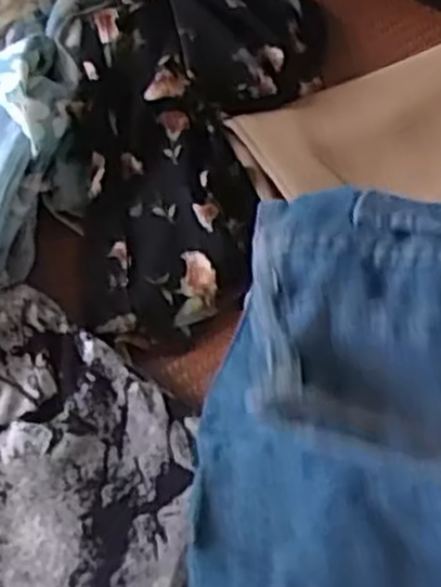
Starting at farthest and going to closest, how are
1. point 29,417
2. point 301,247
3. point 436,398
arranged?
1. point 29,417
2. point 301,247
3. point 436,398

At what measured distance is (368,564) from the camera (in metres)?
0.466

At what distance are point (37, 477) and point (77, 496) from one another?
0.093 ft

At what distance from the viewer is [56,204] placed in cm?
66.9

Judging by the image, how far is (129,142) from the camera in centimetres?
65.7

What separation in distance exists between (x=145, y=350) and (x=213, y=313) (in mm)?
56

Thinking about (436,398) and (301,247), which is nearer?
(436,398)

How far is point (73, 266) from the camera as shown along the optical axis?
0.646 metres

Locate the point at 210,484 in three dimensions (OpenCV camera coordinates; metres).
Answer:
(-0.006, 0.105, 0.492)

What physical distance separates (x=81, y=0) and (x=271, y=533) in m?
0.457

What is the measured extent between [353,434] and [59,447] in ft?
0.905

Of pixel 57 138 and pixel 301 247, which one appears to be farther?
pixel 57 138

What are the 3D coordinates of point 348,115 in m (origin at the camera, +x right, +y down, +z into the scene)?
(0.101, -0.141, 0.663)

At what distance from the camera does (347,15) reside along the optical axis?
0.760m

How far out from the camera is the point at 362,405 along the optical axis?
341 mm

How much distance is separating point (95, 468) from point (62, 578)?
67 mm

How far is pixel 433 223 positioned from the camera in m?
0.420

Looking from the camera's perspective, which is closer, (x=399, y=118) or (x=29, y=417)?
(x=29, y=417)

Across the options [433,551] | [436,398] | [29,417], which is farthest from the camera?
[29,417]

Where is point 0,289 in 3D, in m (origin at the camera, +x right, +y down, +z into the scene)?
(-0.151, -0.004, 0.585)

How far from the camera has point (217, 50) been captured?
651 mm

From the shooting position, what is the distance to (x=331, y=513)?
468 mm

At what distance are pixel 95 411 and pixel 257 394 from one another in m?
0.255
